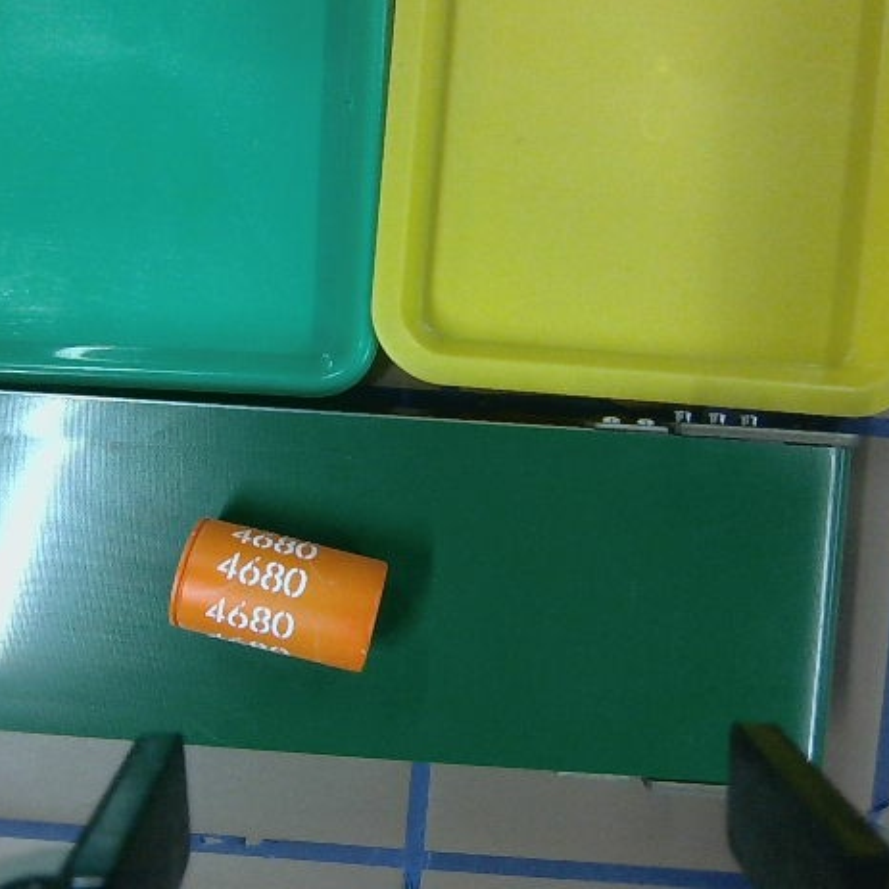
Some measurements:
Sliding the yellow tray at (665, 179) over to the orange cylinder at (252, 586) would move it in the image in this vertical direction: down.
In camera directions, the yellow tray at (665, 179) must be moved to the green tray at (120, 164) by 27 centimeters left, 1 centimeter up and 1 centimeter forward.
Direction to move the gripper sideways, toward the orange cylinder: left.
